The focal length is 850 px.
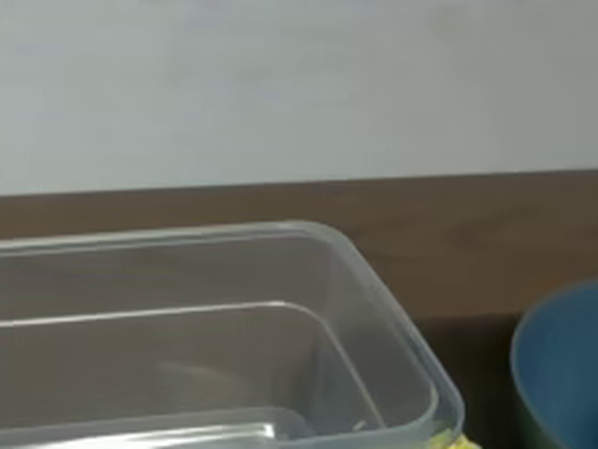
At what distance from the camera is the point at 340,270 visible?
1.009 ft

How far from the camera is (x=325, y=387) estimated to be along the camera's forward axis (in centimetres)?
32.5

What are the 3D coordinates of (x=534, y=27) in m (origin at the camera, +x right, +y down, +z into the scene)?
(0.160, -0.135, 0.636)

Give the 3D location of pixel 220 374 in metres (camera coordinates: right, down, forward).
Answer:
(-0.033, 0.062, 0.342)

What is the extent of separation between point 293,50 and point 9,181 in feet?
0.712

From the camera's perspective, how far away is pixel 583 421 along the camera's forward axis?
0.386 metres

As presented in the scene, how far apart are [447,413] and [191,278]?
12.4cm

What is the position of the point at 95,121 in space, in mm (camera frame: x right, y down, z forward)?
(-141, -71, 582)

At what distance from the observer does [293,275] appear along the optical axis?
1.060 feet

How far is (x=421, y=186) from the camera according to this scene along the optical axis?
2.120 ft

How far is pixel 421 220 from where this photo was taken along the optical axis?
1.950ft

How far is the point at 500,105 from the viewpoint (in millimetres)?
654

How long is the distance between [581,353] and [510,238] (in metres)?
0.180

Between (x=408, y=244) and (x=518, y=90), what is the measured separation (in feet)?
0.550

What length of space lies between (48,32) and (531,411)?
39.2cm

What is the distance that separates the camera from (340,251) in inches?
12.15

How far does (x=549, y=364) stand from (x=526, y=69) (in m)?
0.320

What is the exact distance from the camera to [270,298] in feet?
1.079
